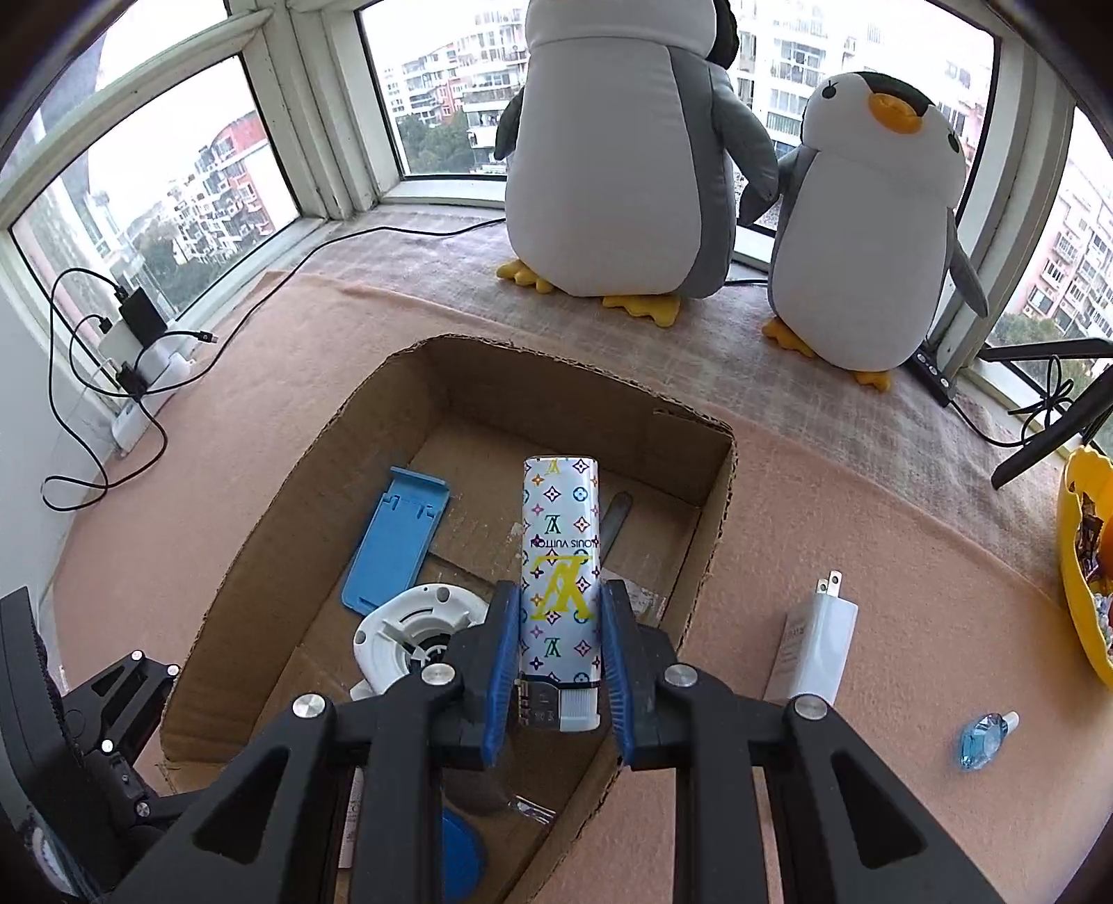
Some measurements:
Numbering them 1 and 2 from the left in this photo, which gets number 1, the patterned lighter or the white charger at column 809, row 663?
the patterned lighter
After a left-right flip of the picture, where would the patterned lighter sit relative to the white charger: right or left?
right
